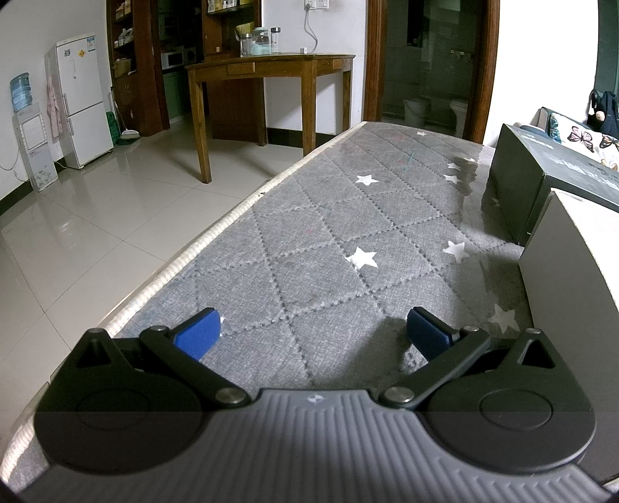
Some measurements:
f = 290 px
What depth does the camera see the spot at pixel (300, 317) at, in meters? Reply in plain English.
The spot at pixel (300, 317) is at a depth of 0.153 meters.
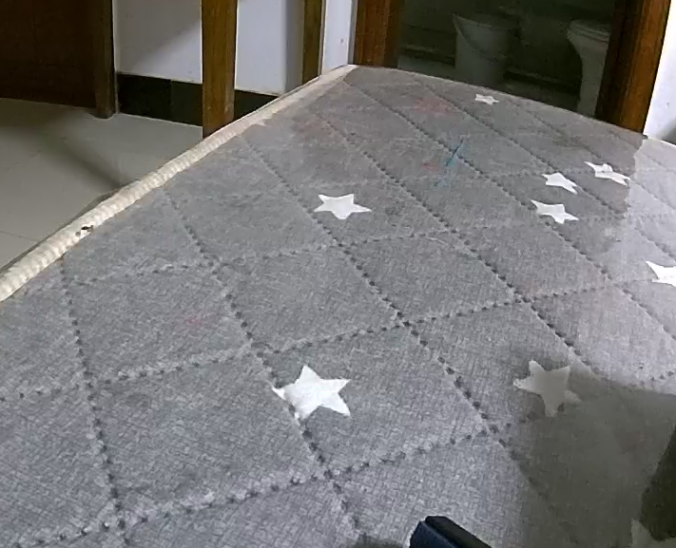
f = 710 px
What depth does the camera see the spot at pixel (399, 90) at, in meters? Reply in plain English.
The spot at pixel (399, 90) is at a depth of 0.463 meters.
